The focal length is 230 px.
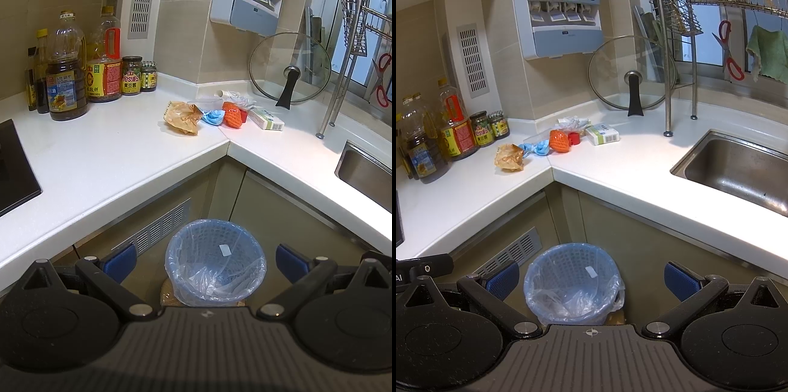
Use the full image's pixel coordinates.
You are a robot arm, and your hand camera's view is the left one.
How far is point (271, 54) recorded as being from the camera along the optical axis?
32.39 inches

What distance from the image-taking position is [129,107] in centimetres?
57.5

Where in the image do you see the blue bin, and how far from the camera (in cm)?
[215, 258], 68.5 cm

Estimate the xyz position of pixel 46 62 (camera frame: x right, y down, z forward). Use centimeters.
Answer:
(-38.0, -32.7, 39.3)

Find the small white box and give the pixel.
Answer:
[266, 119]

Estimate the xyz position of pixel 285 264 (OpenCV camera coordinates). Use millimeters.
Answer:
(53, 41, 122)

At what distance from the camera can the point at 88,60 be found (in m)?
0.497

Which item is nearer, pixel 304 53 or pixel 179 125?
pixel 179 125

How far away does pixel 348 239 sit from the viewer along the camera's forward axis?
0.394m

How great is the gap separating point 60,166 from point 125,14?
532 mm

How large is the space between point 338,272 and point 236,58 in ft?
2.610

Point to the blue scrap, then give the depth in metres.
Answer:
[213, 117], 0.523 metres

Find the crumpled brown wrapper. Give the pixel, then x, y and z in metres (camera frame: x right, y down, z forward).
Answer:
(182,118), at (-0.030, -0.164, 0.454)

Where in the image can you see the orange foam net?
[232, 114]

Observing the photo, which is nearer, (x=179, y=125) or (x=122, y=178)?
(x=122, y=178)

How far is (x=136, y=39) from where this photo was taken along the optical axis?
59.5 cm

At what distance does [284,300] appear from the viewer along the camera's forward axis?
6.4cm

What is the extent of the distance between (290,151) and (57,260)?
0.527 meters

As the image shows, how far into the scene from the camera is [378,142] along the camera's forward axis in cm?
67.3

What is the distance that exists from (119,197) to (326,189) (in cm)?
39.0

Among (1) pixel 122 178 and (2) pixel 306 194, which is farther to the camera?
(2) pixel 306 194

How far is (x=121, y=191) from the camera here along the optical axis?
323 mm
